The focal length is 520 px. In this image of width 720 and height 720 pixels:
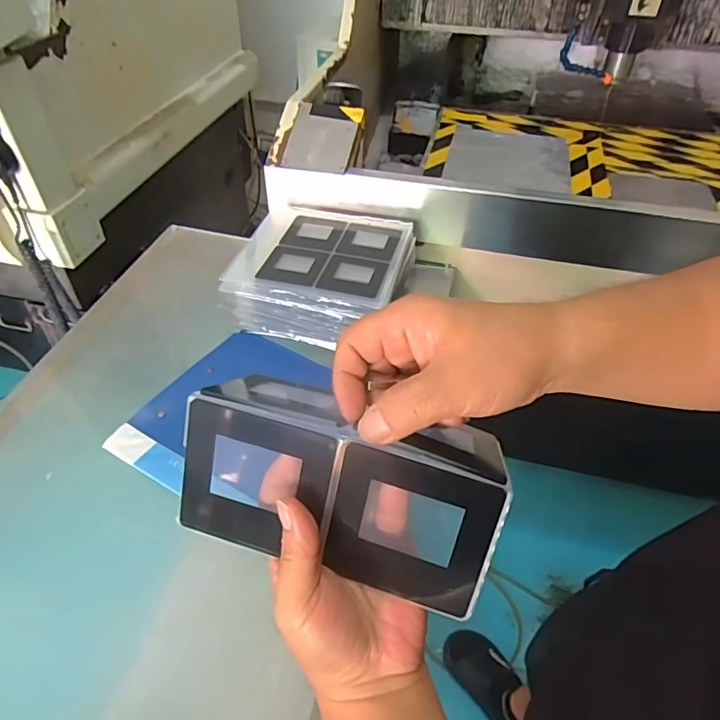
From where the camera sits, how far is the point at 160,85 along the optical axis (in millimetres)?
1518

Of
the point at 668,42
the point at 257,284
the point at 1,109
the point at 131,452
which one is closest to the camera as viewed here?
the point at 131,452

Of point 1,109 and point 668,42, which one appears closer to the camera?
point 1,109

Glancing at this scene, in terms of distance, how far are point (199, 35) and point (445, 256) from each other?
134.2 cm

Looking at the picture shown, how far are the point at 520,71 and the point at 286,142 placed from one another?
1.28 meters

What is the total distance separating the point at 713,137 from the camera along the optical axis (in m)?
1.19

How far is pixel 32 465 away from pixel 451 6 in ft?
4.45

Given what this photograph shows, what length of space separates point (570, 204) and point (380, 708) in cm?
69.3

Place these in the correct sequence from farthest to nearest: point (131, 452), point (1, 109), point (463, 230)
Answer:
1. point (1, 109)
2. point (463, 230)
3. point (131, 452)

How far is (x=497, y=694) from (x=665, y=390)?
40.05 inches

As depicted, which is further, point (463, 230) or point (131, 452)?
point (463, 230)

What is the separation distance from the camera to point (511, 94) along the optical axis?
70.10 inches

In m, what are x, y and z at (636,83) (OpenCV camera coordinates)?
(0.844, -0.844, 1.578)

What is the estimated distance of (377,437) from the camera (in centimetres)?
25.8

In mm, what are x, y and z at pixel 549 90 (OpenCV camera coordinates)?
(575, -814, 1567)

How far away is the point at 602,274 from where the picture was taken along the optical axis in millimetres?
799

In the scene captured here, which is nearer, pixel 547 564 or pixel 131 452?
pixel 131 452

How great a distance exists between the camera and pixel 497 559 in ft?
4.21

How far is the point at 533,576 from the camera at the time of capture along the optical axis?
4.170 ft

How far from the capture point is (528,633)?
1.18m

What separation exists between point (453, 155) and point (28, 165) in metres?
0.86

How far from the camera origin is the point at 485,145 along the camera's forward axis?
3.903 feet

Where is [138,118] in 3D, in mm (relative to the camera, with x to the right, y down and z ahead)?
(-613, -670, 1436)
